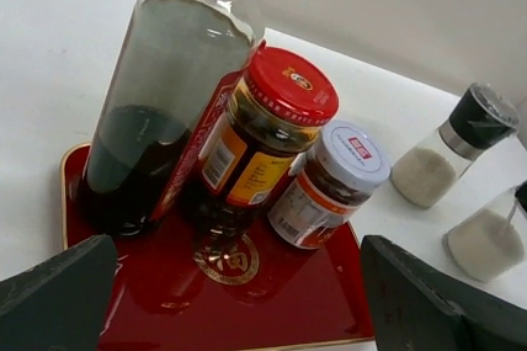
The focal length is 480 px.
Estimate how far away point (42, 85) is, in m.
0.391
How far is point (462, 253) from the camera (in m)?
0.478
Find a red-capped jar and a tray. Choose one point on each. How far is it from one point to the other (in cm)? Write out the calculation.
Red-capped jar: pixel (282, 100), depth ≈ 27.5 cm
Tray: pixel (269, 297), depth ≈ 35.4 cm
Offset across the image ≈ 13.0 cm
Depth offset = 35.4 − 27.5 = 7.9 cm
Straight-line distance = √(offset across the image² + depth offset²) = √(13.0² + 7.9²) = 15.2 cm
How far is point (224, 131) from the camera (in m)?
0.310
